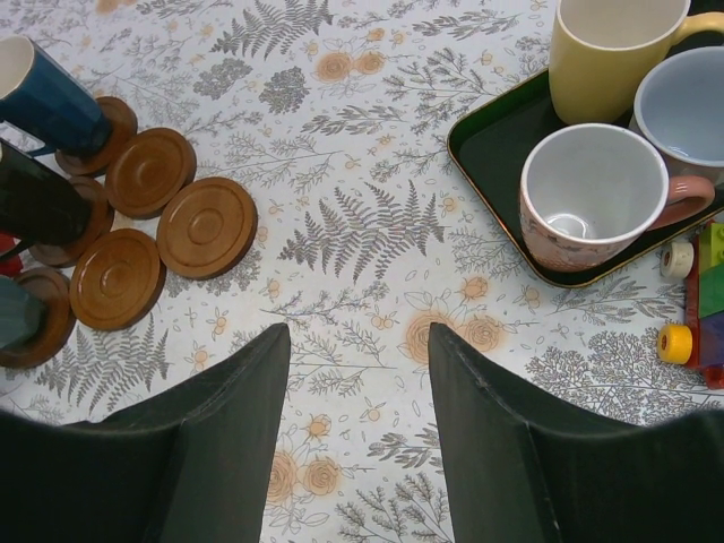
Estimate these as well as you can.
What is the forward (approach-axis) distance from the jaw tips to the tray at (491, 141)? approx. 0.272 m
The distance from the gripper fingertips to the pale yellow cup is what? approx. 0.296 m
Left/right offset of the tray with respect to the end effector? right: 0.117 m
